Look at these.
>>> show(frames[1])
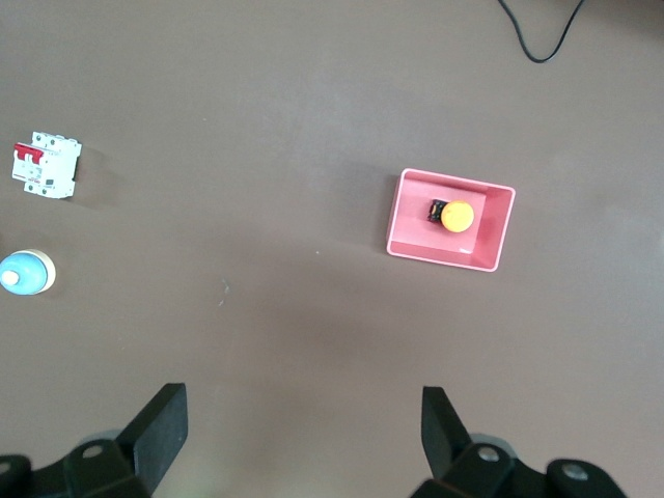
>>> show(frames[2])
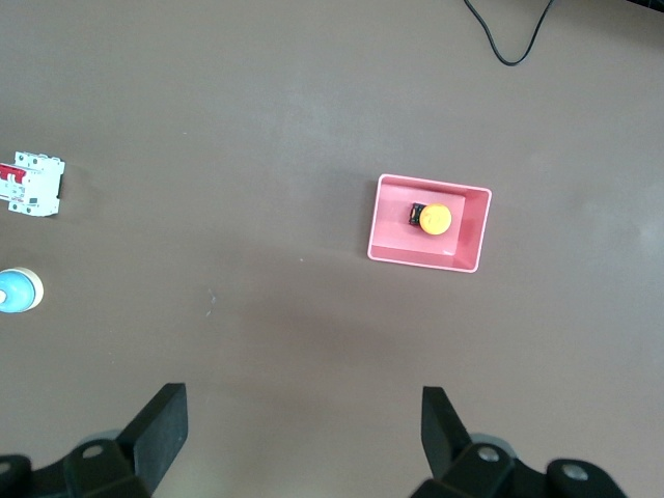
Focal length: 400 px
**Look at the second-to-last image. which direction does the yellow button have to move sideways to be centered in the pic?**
left

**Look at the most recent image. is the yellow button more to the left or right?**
right

